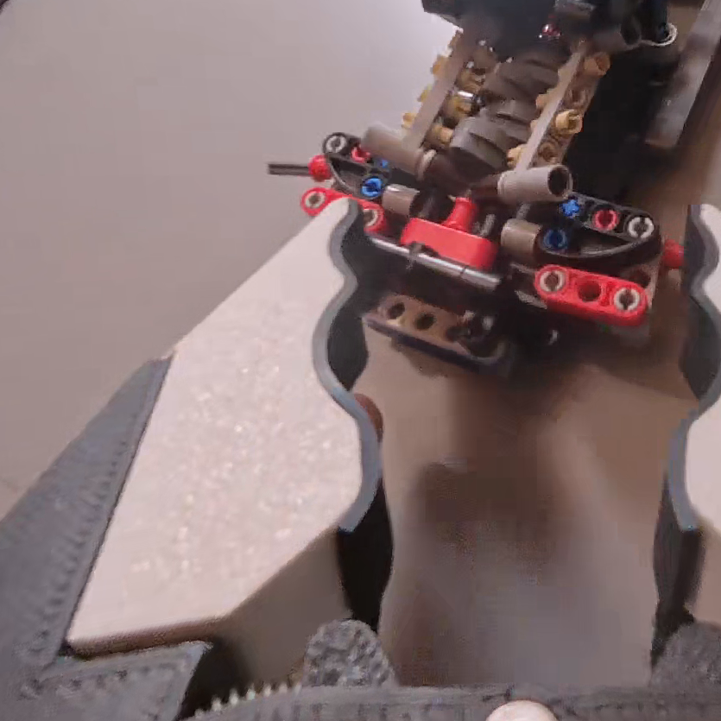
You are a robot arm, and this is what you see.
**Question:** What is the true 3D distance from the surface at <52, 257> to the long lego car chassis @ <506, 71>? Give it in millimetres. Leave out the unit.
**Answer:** 166

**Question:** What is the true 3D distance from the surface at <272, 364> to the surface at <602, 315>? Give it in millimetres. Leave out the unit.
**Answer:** 62

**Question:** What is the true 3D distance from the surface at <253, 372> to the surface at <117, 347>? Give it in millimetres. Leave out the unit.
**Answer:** 136

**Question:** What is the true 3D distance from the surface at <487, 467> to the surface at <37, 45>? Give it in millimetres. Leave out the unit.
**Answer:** 249

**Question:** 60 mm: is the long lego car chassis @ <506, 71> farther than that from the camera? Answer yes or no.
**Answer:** yes

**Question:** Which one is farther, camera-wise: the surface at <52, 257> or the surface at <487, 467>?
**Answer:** surface at <52, 257>

